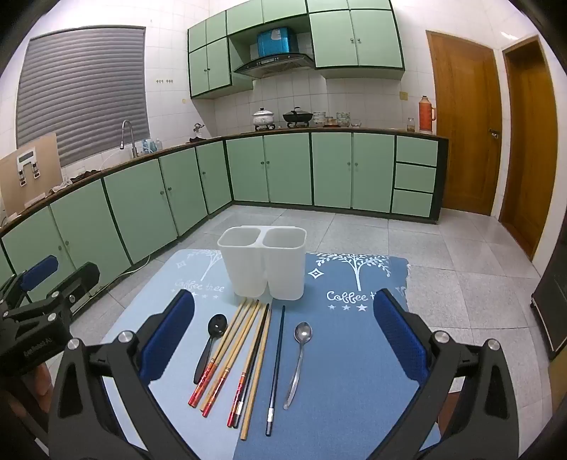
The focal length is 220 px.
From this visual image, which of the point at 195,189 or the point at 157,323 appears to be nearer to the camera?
the point at 157,323

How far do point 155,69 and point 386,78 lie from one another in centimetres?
242.5

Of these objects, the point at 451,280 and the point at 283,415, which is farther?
the point at 451,280

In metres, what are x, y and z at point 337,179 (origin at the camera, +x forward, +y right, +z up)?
(1.854, 0.469, 0.457)

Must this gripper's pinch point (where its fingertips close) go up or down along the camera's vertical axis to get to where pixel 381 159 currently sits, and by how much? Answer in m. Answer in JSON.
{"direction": "up", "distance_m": 0.632}

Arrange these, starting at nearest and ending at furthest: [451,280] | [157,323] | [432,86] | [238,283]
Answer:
[157,323] < [238,283] < [451,280] < [432,86]

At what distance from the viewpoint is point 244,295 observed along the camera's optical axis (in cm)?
41.4

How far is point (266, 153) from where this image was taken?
200.5 centimetres

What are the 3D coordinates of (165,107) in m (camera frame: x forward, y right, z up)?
(1.844, -1.316, 1.369)

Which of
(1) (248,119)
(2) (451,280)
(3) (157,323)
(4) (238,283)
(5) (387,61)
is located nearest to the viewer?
(3) (157,323)

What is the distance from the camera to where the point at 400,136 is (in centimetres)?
144.4

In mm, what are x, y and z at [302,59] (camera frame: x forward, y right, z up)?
(1553, 166, 1601)

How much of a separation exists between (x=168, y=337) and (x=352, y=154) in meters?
1.864

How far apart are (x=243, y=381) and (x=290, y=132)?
191.4cm

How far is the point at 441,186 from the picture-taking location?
146.4 centimetres

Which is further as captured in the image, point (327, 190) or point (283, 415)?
point (327, 190)

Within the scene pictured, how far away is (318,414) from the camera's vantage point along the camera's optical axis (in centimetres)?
20.1

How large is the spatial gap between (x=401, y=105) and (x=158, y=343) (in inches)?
96.65

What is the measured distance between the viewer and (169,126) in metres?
1.965

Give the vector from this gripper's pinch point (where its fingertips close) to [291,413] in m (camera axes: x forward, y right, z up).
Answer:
(0.076, 0.008, -0.198)

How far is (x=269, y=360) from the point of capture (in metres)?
0.287

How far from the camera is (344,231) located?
1.676m

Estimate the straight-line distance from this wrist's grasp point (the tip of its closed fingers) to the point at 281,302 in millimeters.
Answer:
286

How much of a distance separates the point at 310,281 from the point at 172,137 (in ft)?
7.784

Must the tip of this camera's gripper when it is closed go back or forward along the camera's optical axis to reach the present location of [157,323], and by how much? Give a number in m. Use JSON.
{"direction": "back", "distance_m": 0.056}

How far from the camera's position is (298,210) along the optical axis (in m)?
2.126

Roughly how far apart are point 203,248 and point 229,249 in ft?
4.509
